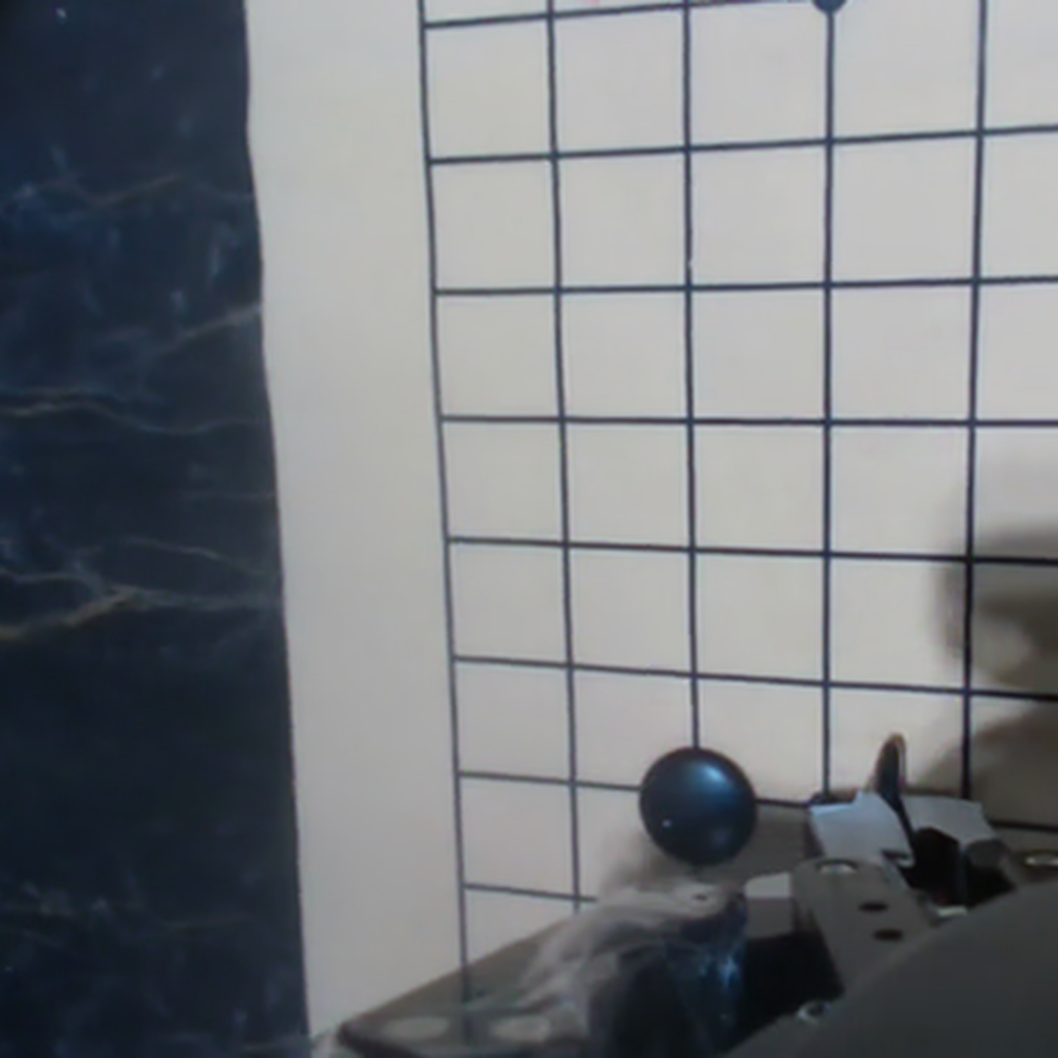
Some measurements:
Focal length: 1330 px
[INFO] the black stone physical width: 22 mm
